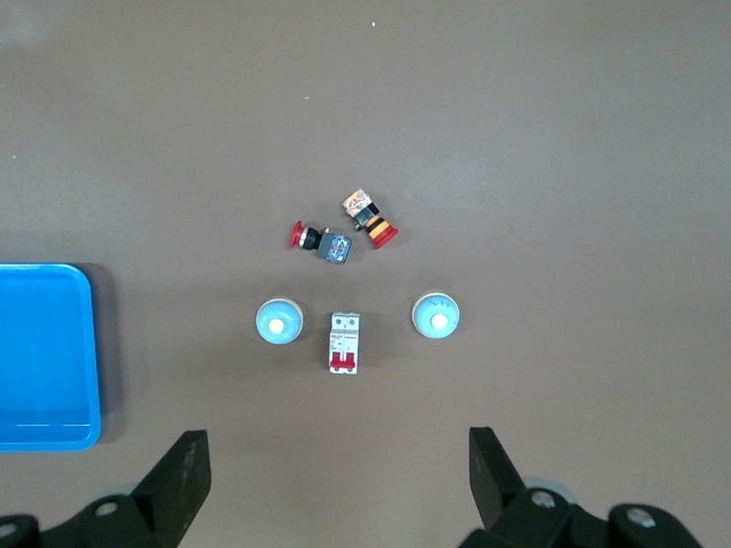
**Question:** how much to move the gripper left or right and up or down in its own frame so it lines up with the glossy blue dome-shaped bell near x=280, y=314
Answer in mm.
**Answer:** Left by 100 mm, down by 39 mm.

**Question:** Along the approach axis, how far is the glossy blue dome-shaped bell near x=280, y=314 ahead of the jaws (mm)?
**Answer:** Approx. 417 mm.

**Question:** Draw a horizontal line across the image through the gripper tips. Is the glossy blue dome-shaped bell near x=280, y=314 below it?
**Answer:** No.

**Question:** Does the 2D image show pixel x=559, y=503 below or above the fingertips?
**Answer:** Below.

